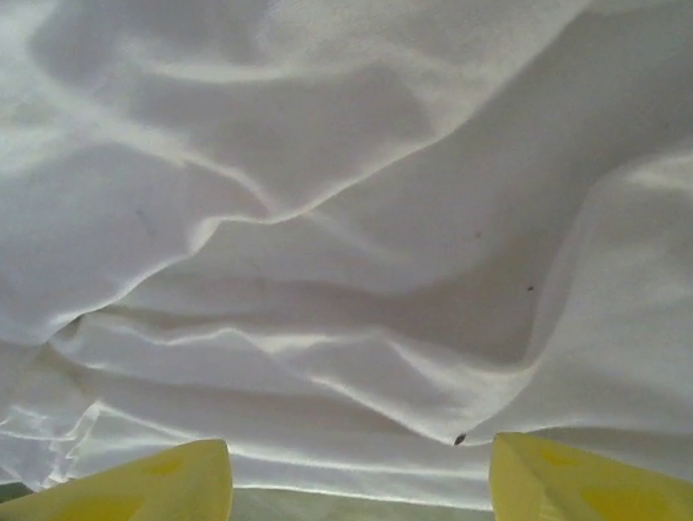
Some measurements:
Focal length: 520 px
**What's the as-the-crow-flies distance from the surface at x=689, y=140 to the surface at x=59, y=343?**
about 0.261 meters

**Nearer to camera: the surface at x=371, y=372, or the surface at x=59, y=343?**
the surface at x=371, y=372

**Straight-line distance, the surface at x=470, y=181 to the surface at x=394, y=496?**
about 0.133 meters

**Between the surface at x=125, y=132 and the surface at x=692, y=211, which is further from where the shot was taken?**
the surface at x=125, y=132

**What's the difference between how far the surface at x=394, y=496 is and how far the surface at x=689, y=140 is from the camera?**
about 0.100 meters

